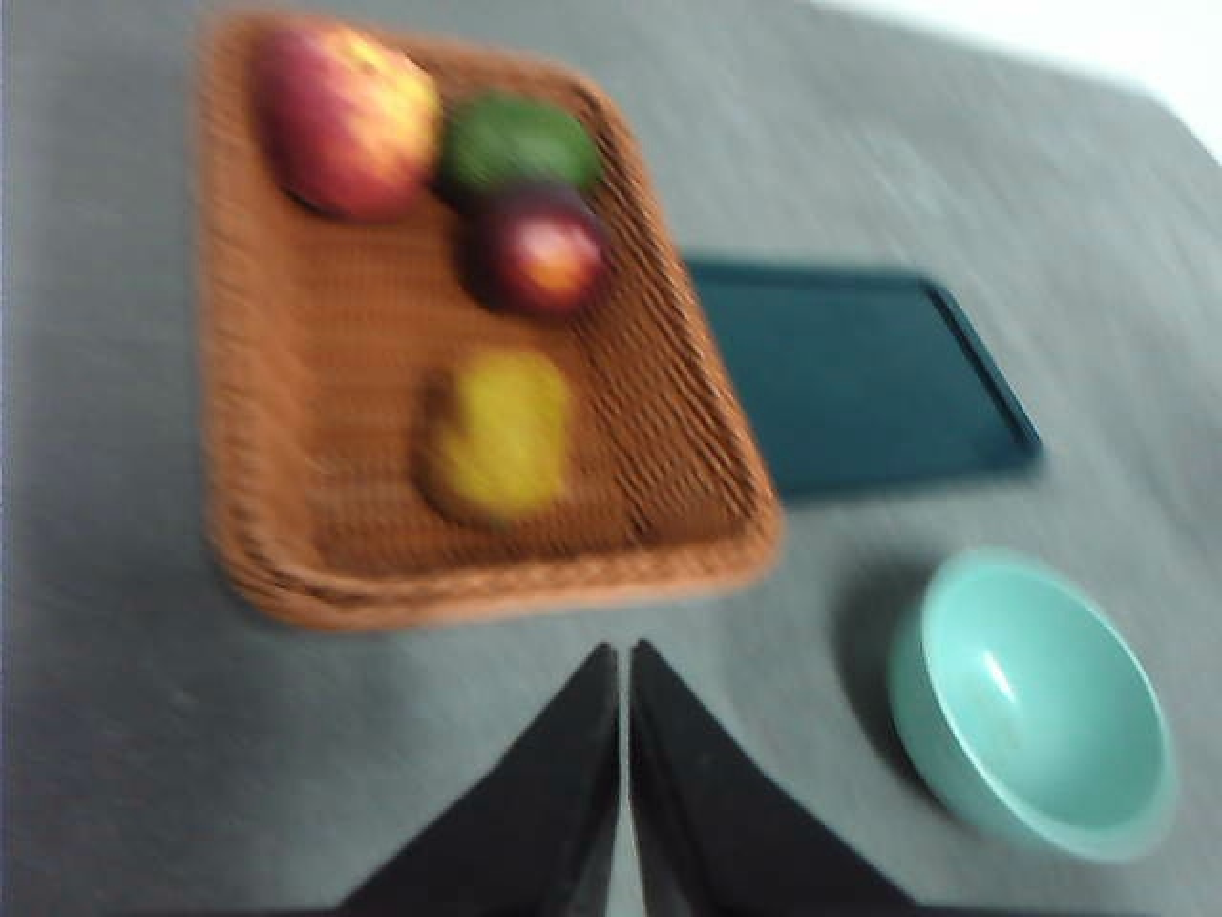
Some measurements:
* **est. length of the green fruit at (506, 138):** 7 centimeters
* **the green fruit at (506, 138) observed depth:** 40 centimeters
